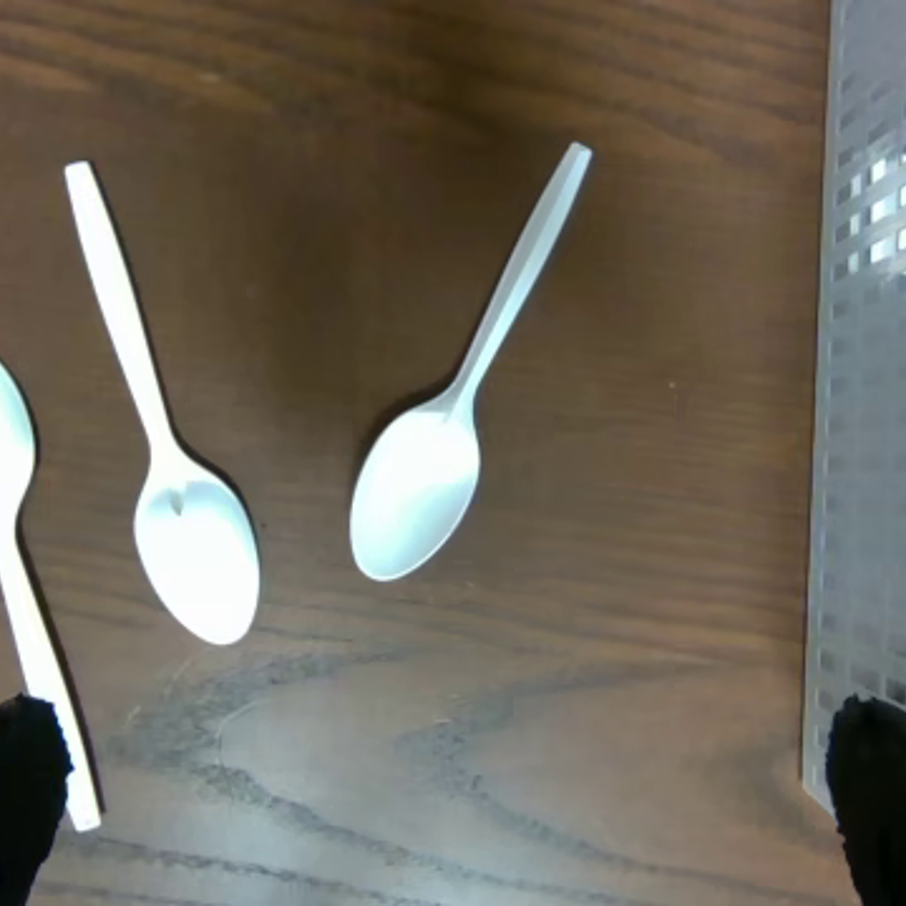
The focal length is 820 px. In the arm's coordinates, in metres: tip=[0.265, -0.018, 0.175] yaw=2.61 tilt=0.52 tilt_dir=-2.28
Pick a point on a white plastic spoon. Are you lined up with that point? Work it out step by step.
White plastic spoon: pixel (195, 532)
Going straight down, the gripper lands at: (379, 582)
Gap right in the image ≈ -0.062 m
Gap up in the image ≈ 0.017 m
Image right, in the arm's axes = (cos(yaw), sin(yaw)) = (cos(2.61), sin(2.61)) = (-0.862, 0.507)
Image up, in the arm's axes = (-sin(yaw), cos(yaw)) = (-0.507, -0.862)
Move = gap right × image right + gap up × image up = -0.062 × (-0.862, 0.507) + 0.017 × (-0.507, -0.862) = (0.045, -0.046) m
Target = tip + move = (0.265, -0.018) + (0.045, -0.046) = (0.310, -0.064) m
Distance to move = √(0.045² + (-0.046)²) = 0.064 m
Lined up (within 0.02 m)? 0.064 ≥ 0.02, so no
